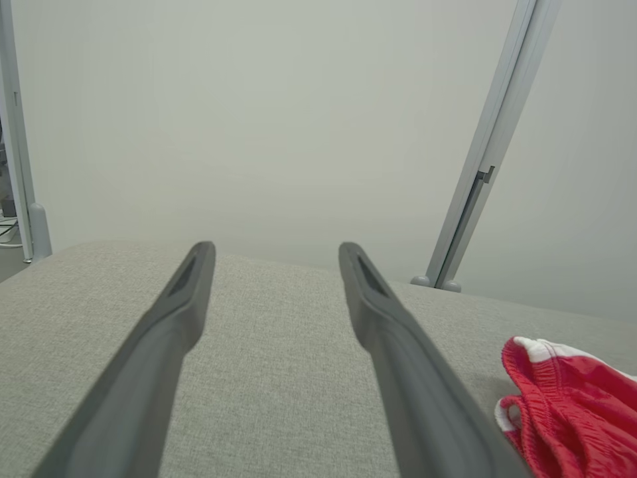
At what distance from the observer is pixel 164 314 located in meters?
0.07

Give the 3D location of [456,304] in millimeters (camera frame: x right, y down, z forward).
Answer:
(176, 84, 438)

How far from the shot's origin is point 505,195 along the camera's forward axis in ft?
2.27

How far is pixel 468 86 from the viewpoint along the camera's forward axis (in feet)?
2.01

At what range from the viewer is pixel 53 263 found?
377 millimetres

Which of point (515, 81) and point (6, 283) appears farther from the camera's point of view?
point (515, 81)

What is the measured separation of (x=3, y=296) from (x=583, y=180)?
0.94 meters

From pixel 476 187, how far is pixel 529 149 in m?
0.11

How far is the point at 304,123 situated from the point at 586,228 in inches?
24.28

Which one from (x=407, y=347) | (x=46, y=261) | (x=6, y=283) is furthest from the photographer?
(x=46, y=261)

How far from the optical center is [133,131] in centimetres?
67.1

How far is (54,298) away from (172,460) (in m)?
0.23

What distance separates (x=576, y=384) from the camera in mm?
260

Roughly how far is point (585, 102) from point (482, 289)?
0.41 meters

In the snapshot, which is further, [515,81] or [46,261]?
[515,81]

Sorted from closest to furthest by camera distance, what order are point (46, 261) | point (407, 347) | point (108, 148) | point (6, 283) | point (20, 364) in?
point (407, 347)
point (20, 364)
point (6, 283)
point (46, 261)
point (108, 148)

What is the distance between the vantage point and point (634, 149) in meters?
0.64

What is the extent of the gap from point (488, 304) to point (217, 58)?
24.65 inches

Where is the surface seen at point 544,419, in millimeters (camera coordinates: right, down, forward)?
(152, 122, 233)

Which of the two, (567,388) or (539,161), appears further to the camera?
(539,161)

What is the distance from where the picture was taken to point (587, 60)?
23.08 inches

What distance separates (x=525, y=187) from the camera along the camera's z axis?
0.68 m

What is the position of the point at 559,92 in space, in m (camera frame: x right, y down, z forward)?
(0.433, -0.265, 0.610)
